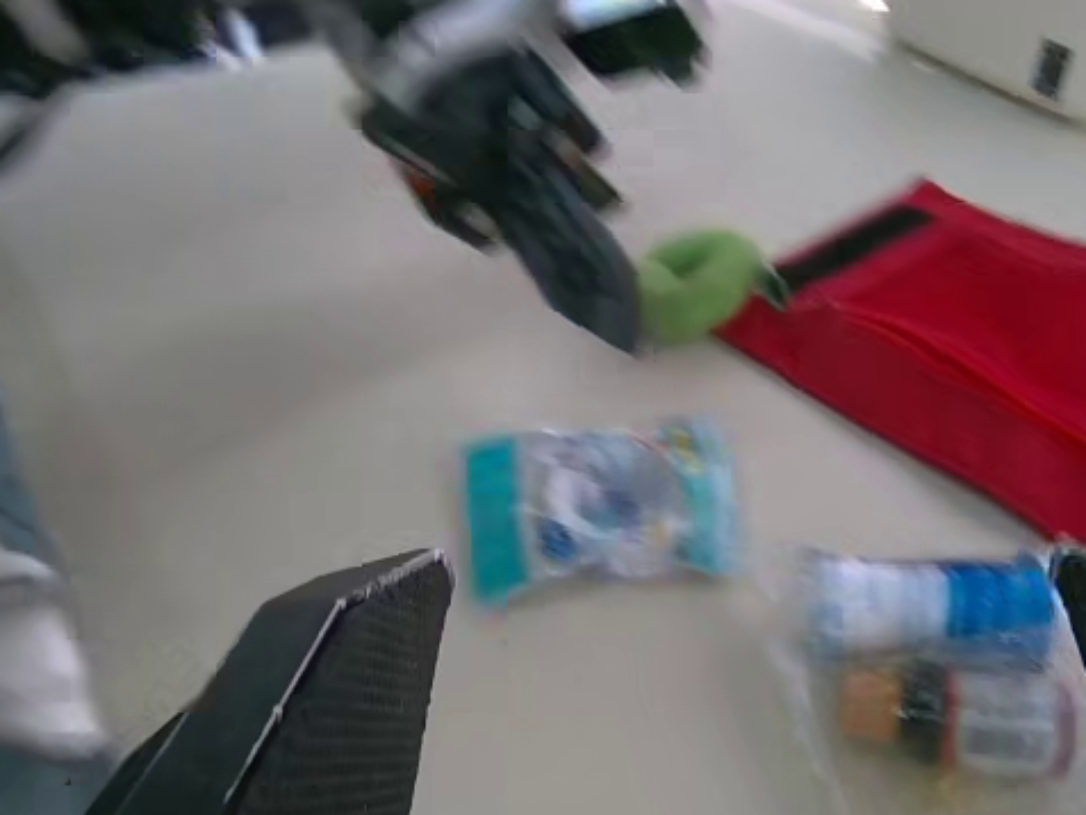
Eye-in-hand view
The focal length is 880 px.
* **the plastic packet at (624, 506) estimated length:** 94 mm
